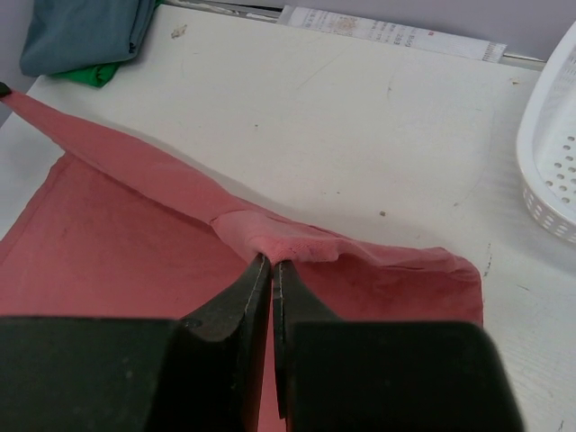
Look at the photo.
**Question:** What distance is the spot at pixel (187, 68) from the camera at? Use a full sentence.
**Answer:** In camera coordinates, the spot at pixel (187, 68) has a depth of 55.2 centimeters.

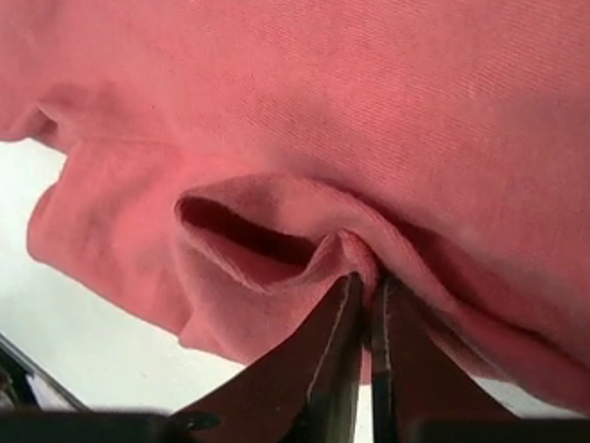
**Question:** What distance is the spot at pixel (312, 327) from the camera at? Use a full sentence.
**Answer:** In camera coordinates, the spot at pixel (312, 327) has a depth of 11.7 centimeters.

